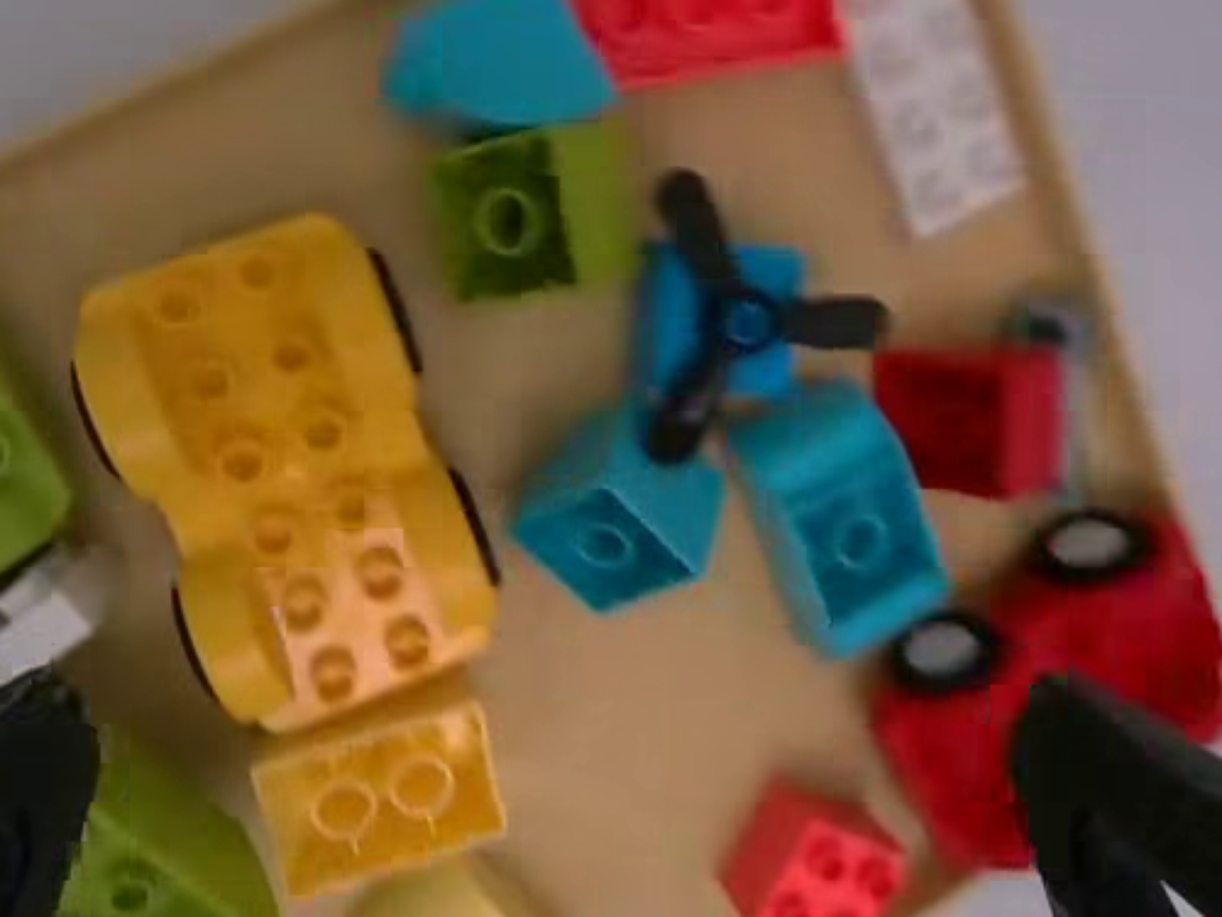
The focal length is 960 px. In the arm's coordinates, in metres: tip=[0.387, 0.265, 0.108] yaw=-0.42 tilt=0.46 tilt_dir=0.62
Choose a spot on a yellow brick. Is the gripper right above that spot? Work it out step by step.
Yellow brick: pixel (380, 808)
Spot straight below the gripper: (428, 527)
Gap right in the picture ≈ -0.011 m
Gap up in the picture ≈ -0.062 m
Picture right, in the arm's axes = (cos(yaw), sin(yaw)) = (cos(-0.42), sin(-0.42)) = (0.913, -0.408)
Picture up, in the arm's axes = (-sin(yaw), cos(yaw)) = (0.408, 0.913)
Move = gap right × picture right + gap up × picture up = -0.011 × (0.913, -0.408) + (-0.062) × (0.408, 0.913) = (-0.035, -0.052) m
Target = tip + move = (0.387, 0.265) + (-0.035, -0.052) = (0.352, 0.213) m
Length of the move = √((-0.035)² + (-0.052)²) = 0.063 m
Lined up (within 0.02 m)? 0.063 ≥ 0.02, so no
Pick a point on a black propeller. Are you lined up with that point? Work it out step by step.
Black propeller: pixel (714, 331)
Spot straight below the gripper: (428, 527)
Gap right in the picture ≈ 0.061 m
Gap up in the picture ≈ 0.038 m
Picture right, in the arm's axes = (cos(yaw), sin(yaw)) = (cos(-0.42), sin(-0.42)) = (0.913, -0.408)
Picture up, in the arm's axes = (-sin(yaw), cos(yaw)) = (0.408, 0.913)
Move = gap right × picture right + gap up × picture up = 0.061 × (0.913, -0.408) + 0.038 × (0.408, 0.913) = (0.071, 0.010) m
Target = tip + move = (0.387, 0.265) + (0.071, 0.010) = (0.458, 0.275) m
Length of the move = √(0.071² + 0.010²) = 0.072 m
Lined up (within 0.02 m)? 0.072 ≥ 0.02, so no
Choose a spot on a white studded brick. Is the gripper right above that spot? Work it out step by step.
White studded brick: pixel (934, 79)
Spot straight below the gripper: (428, 527)
Gap right in the picture ≈ 0.122 m
Gap up in the picture ≈ 0.096 m
Picture right, in the arm's axes = (cos(yaw), sin(yaw)) = (cos(-0.42), sin(-0.42)) = (0.913, -0.408)
Picture up, in the arm's axes = (-sin(yaw), cos(yaw)) = (0.408, 0.913)
Move = gap right × picture right + gap up × picture up = 0.122 × (0.913, -0.408) + 0.096 × (0.408, 0.913) = (0.151, 0.038) m
Target = tip + move = (0.387, 0.265) + (0.151, 0.038) = (0.538, 0.303) m
Length of the move = √(0.151² + 0.038²) = 0.156 m
Lined up (within 0.02 m)? 0.156 ≥ 0.02, so no
